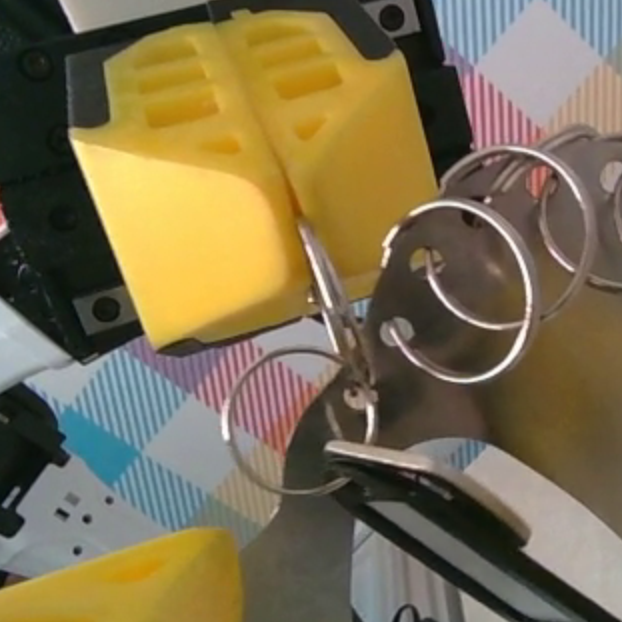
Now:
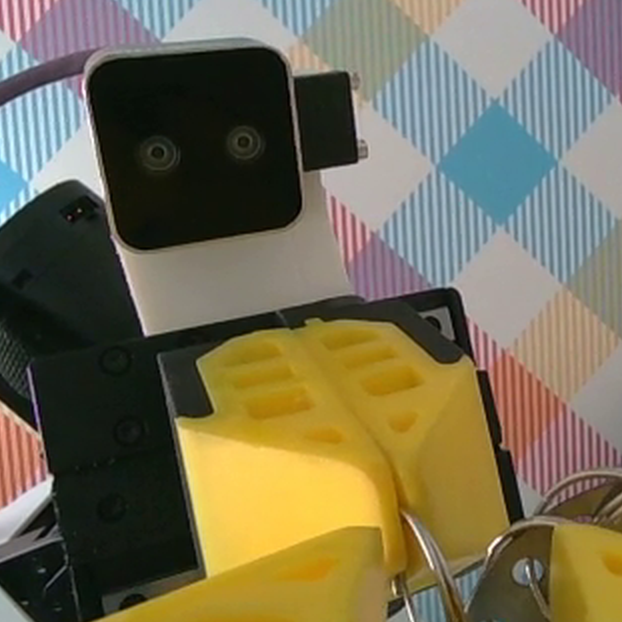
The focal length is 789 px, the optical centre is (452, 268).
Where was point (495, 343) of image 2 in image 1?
[529, 119]
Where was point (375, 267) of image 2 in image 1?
hidden
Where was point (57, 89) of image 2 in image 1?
out of view
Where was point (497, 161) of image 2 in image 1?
out of view
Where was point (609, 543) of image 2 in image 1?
on the gripper
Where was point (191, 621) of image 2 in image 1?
on the gripper
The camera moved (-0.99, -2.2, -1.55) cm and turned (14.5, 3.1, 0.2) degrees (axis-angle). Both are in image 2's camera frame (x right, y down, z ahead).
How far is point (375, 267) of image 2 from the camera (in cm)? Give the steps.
Match in image 1: hidden, so can't triangulate
Depth ≈ 75.7 cm
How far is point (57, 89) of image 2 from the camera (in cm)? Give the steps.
Match in image 1: out of view, so can't triangulate
Depth ≈ 69.8 cm
